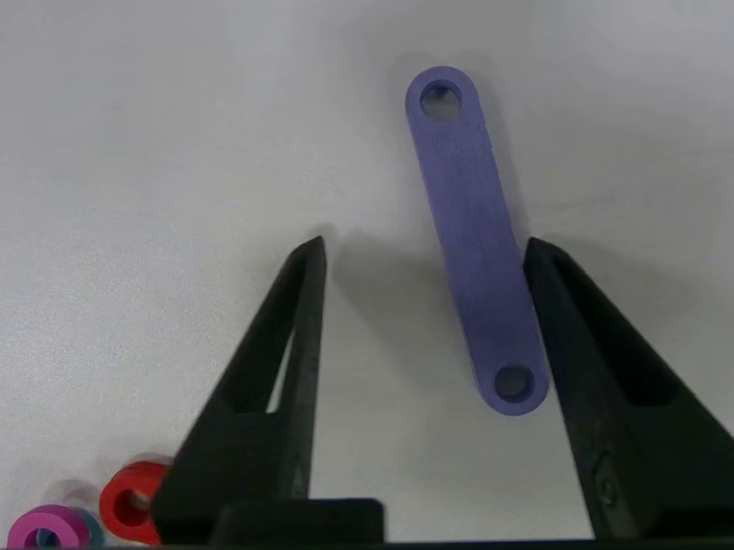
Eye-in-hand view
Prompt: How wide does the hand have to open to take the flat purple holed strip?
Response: 18 mm

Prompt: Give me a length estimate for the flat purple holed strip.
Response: 89 mm

